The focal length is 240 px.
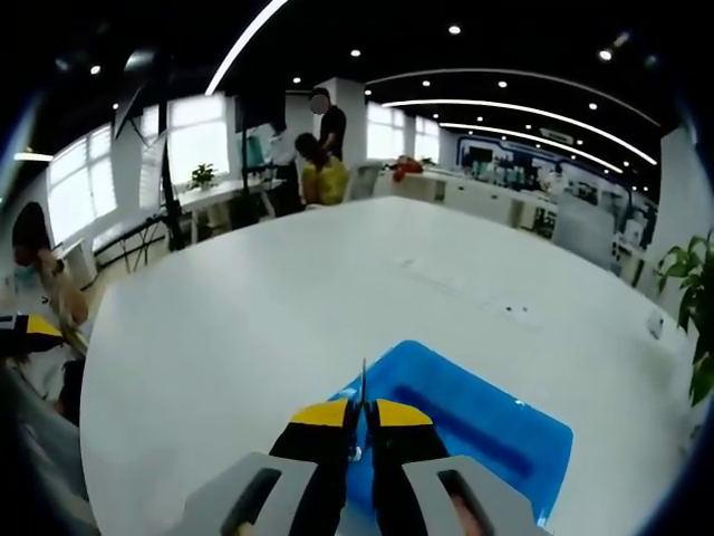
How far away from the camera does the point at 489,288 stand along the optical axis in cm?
35.3

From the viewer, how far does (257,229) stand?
598mm

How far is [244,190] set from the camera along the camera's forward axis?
1505 millimetres

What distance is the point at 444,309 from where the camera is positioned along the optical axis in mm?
304

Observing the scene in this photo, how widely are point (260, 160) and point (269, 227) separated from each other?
1102 mm

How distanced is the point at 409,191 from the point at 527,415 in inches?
117.54

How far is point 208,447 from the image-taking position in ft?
0.427

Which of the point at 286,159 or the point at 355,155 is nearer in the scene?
the point at 286,159

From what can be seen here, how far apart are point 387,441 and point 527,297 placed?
1.262 ft

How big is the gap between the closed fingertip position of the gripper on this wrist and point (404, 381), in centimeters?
7.5

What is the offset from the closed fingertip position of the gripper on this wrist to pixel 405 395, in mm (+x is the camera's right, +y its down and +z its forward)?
(35, 34, 62)

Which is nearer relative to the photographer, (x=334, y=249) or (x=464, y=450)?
(x=464, y=450)

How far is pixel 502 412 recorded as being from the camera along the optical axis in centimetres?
13.1

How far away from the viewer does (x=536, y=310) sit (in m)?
0.297

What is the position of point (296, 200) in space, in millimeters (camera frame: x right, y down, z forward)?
(-694, -921, 2378)

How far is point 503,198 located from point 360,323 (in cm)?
233.6

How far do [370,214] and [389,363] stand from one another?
24.13 inches

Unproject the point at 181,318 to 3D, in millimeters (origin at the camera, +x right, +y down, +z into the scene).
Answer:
(-258, 48, 267)

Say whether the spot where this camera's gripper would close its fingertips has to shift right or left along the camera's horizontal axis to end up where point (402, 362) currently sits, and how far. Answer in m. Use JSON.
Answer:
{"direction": "right", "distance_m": 0.029}

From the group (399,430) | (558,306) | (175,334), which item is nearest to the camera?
(399,430)

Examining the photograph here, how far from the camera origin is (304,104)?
3.322m

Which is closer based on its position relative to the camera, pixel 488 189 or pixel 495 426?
pixel 495 426

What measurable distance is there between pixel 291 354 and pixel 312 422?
0.166m

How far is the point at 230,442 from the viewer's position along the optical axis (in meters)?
0.140

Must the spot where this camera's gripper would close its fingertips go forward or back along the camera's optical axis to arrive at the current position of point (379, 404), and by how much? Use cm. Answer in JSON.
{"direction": "back", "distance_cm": 3.2}

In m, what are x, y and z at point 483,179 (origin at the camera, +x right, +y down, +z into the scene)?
(2.610, -2.244, 4.132)

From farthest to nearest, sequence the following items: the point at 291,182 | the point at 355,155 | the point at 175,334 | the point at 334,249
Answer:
the point at 355,155
the point at 291,182
the point at 334,249
the point at 175,334
